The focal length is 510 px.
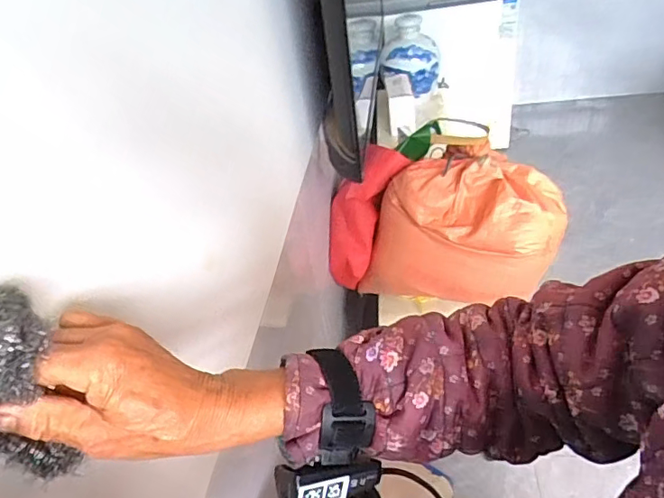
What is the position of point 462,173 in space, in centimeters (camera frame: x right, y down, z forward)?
(30.1, -17.4, 117.1)

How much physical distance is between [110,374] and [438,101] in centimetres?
214.9

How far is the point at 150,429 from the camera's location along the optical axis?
0.924 ft

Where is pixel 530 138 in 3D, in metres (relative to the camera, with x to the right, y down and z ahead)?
(0.965, -0.536, 2.460)

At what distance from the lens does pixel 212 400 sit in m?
0.300

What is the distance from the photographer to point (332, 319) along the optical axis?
51.62 inches

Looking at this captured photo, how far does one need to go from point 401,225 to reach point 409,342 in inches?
33.73

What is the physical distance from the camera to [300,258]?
1.236m

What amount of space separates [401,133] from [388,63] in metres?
0.473

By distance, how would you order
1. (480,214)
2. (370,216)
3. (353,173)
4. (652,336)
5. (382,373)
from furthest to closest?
(370,216), (480,214), (353,173), (382,373), (652,336)

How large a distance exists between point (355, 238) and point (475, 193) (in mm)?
306

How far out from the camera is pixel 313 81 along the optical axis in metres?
0.958

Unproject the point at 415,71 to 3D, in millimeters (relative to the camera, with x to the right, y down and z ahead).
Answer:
(336, -714, 2043)

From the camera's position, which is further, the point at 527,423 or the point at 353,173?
the point at 353,173

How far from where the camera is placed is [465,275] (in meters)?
1.184

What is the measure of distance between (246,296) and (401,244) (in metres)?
0.603

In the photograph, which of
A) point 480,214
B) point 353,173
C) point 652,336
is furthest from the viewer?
point 480,214

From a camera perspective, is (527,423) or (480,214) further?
(480,214)

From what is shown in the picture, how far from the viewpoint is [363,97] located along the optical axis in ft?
6.004

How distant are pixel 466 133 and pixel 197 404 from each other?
1.161m

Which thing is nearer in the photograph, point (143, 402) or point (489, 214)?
point (143, 402)

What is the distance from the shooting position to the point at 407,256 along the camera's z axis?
47.36 inches

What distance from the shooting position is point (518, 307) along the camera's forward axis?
0.350 m
